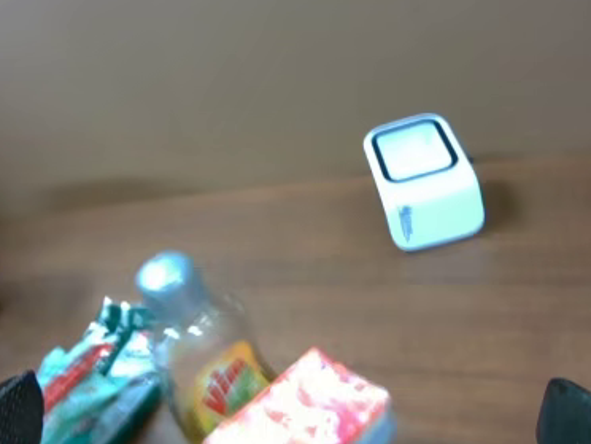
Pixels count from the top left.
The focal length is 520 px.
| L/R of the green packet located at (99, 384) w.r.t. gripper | left |
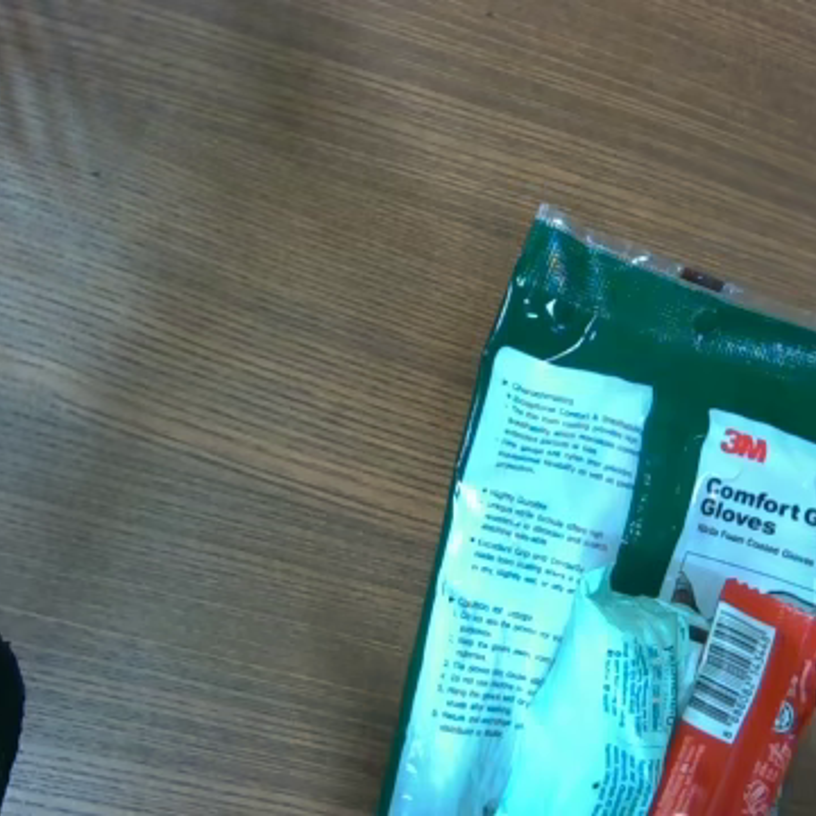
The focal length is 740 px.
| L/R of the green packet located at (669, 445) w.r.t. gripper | right |
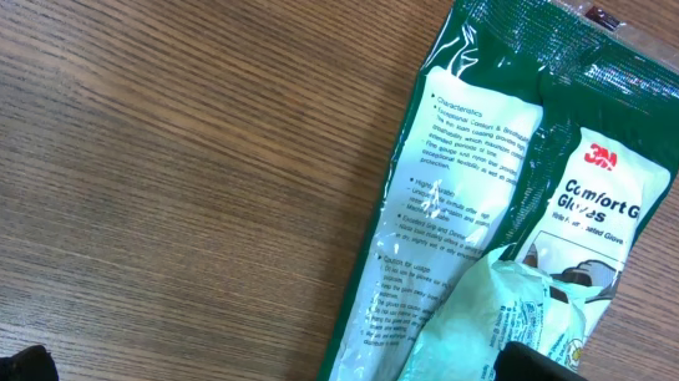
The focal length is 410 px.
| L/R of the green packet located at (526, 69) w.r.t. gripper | right |
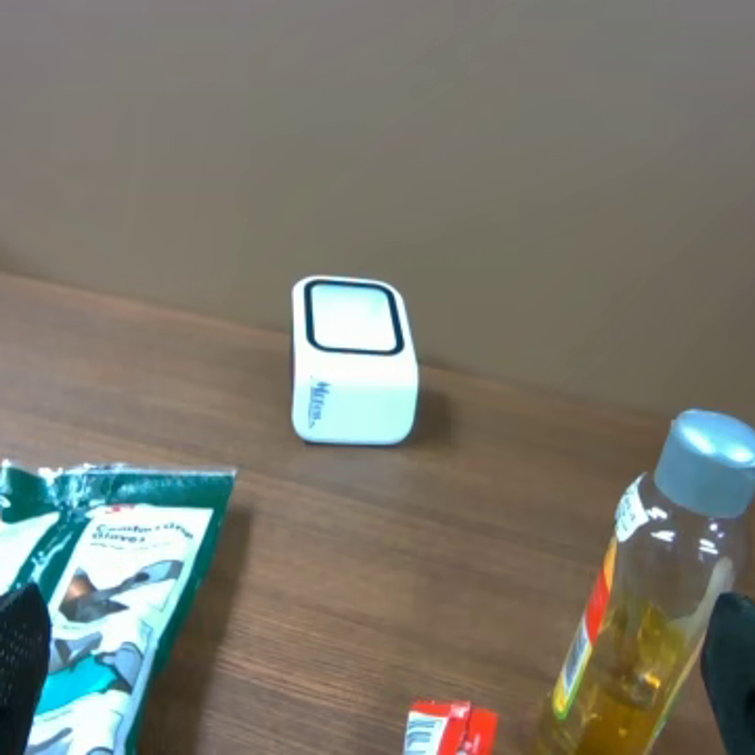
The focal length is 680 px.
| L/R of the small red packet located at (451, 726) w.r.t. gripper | right |
